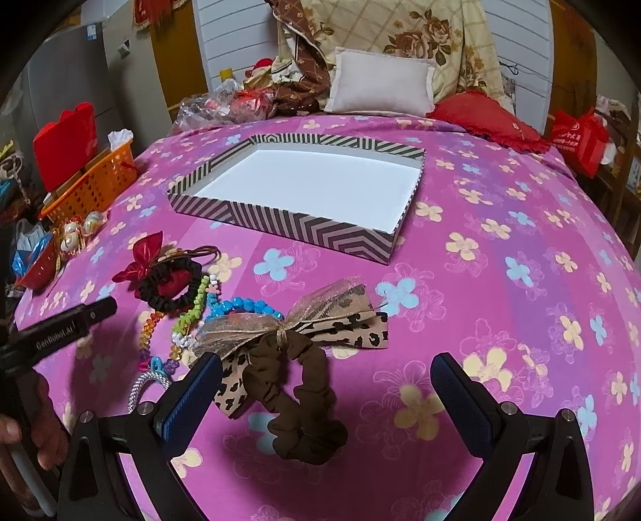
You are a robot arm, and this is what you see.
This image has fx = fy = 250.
Input: How much distance separates the camera from the brown scrunchie (millimeters)? Answer in a sentence.
Output: From where the picture was taken, the brown scrunchie is about 133 millimetres away.
Input: Give me the range from the camera to the leopard bow. [millimeters] Answer in a sentence.
Output: The leopard bow lies at roughly 151 millimetres from the camera.
Input: Between the surface at <267, 277> and the surface at <502, 207>, which is nearer the lens? Answer in a sentence.
Output: Of the surface at <502, 207> and the surface at <267, 277>, the camera is closer to the surface at <267, 277>.
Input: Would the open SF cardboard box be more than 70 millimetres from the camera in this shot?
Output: I can't tell, because I don't see any open SF cardboard box.
Input: Any idea how far the surface at <328, 252> is from the striped box at <281, 225> (millimeters)? Answer in a sentence.
Output: As the crow flies, the surface at <328, 252> to the striped box at <281, 225> is 55 millimetres.
